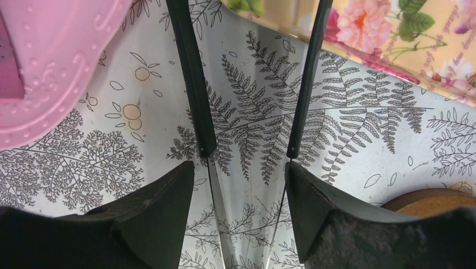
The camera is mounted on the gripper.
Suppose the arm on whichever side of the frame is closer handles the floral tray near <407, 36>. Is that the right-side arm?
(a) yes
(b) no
(a)
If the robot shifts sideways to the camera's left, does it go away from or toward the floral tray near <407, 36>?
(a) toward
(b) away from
(b)
